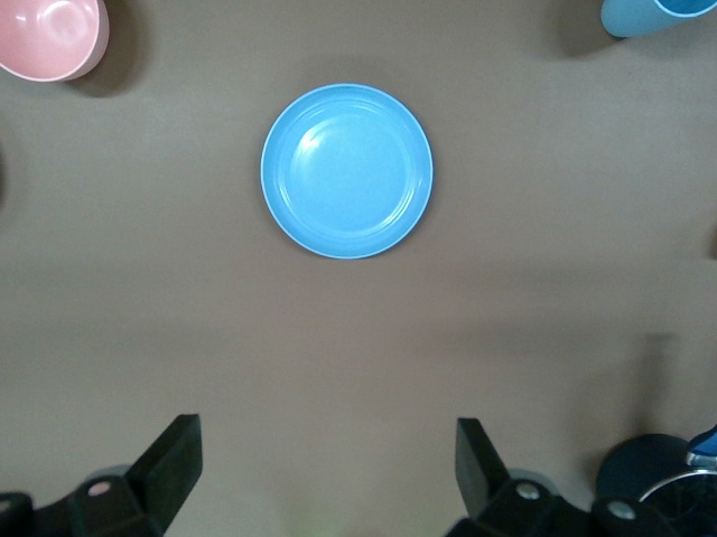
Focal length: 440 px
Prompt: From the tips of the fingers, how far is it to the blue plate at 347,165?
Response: 39.4 cm

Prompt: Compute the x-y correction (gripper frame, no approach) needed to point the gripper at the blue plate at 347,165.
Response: left 0.2 cm and up 14.3 cm

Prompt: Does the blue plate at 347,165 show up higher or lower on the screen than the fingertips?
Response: higher

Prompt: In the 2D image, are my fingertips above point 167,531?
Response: yes

